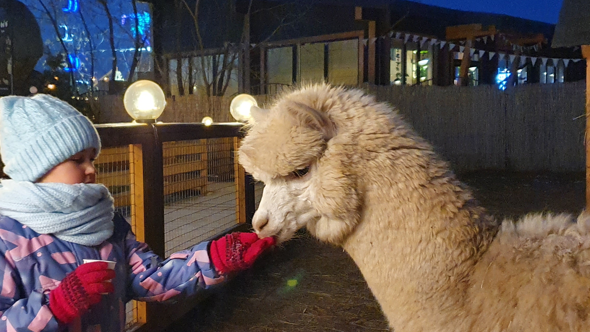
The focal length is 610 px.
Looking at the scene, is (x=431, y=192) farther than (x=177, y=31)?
No

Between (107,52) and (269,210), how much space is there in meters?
24.9

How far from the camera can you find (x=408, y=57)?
21522 mm

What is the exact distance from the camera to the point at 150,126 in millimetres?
4566

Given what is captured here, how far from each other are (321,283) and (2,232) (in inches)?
196

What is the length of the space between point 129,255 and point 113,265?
1.24 ft

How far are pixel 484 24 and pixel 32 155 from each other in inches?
821

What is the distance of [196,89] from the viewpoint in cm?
2369

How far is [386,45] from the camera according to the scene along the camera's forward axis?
773 inches

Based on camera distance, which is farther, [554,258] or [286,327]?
[286,327]

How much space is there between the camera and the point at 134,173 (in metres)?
4.47

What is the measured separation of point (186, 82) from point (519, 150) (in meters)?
13.0

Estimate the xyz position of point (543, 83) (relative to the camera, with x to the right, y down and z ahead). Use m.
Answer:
(6.25, -2.05, 16.17)

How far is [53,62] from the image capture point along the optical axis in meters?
16.5

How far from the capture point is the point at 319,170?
2.19 m

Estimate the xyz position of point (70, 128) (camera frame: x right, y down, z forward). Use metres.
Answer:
(-0.70, -0.12, 1.83)

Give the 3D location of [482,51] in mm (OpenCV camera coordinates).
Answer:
(5438, -3332, 18597)

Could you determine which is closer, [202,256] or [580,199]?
[202,256]

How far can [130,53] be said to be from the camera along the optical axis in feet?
80.8

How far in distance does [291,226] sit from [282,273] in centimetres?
471

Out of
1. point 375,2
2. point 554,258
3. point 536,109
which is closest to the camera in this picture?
point 554,258

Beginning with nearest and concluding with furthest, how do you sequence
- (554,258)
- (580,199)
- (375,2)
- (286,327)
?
(554,258)
(286,327)
(580,199)
(375,2)

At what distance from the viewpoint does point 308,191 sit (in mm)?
2215
